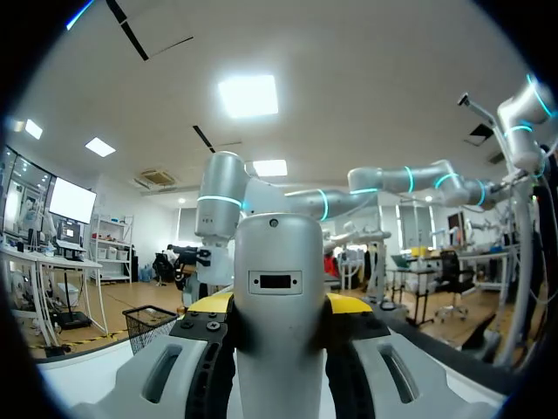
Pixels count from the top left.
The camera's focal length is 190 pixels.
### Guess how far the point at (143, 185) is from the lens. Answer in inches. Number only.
145

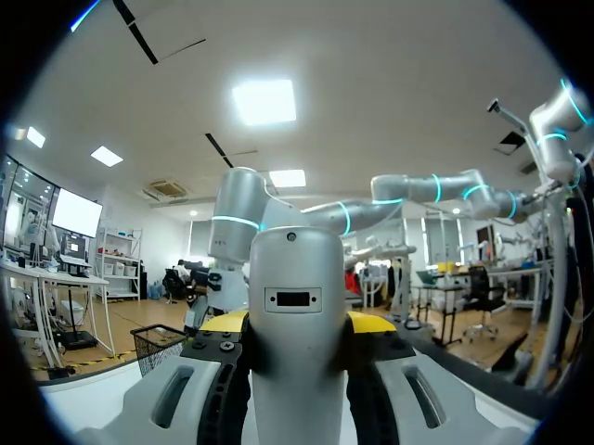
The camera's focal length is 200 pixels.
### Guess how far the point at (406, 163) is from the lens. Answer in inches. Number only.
112

